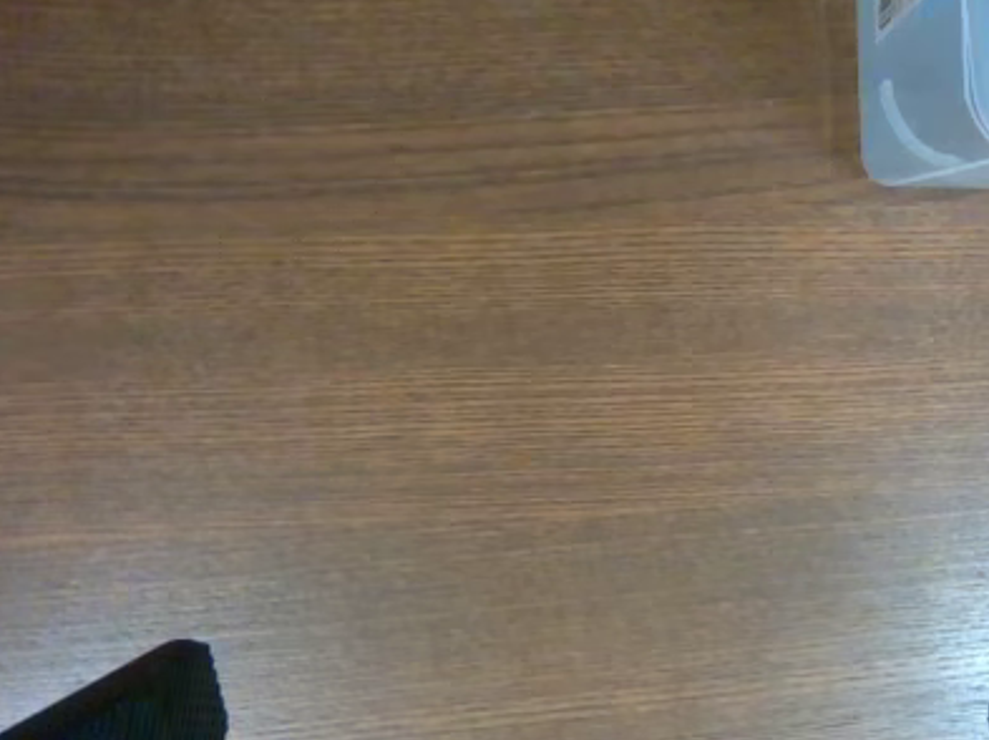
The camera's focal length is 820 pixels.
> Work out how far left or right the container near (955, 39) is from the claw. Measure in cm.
Best guess: 8.0 cm right.
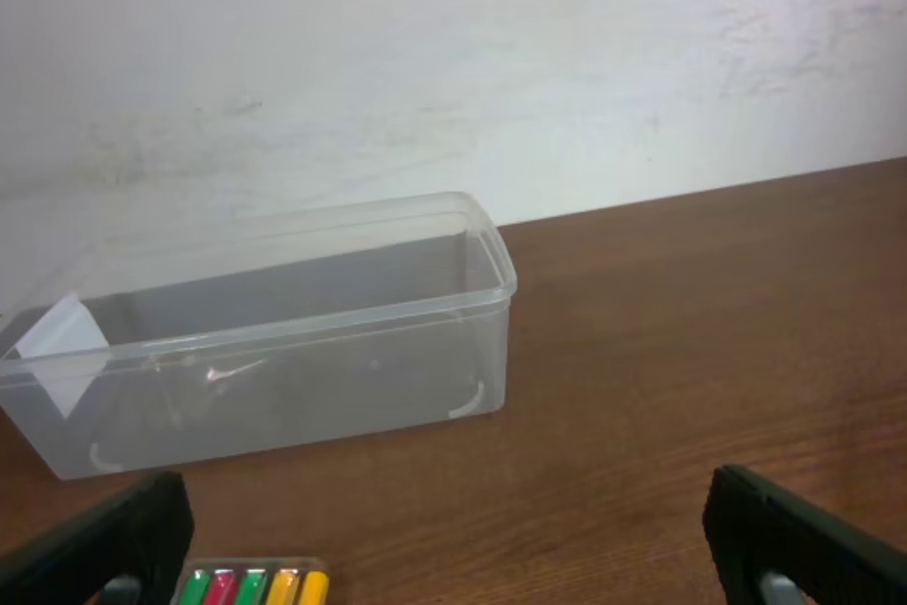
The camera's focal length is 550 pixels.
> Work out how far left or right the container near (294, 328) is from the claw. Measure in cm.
Best guess: 8.6 cm left.
